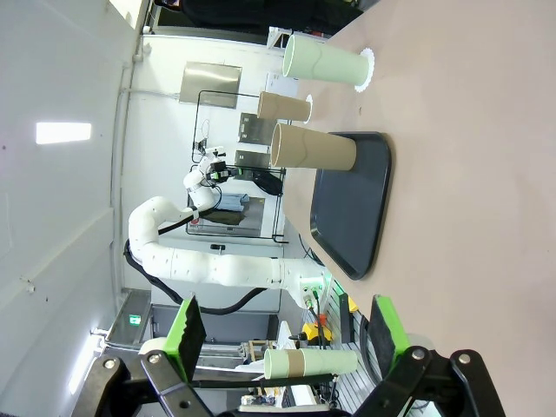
1. Could you work out the distance between the mint cup at <326, 60> and the tray cup at <314, 148>?
1) 30.0 cm
2) 9.6 cm
3) 17.0 cm
3)
2. the surface at <168, 211> or the surface at <360, 224> nearer to camera
1) the surface at <360, 224>
2) the surface at <168, 211>
1)
3. From where this photo was taken, how far away is the mint cup at <326, 60>?
1) 31.3 cm
2) 18.3 cm
3) 53.4 cm
3)
4. What distance separates the surface at <360, 377> from the camera?
1) 76.0 cm
2) 50.8 cm
1)
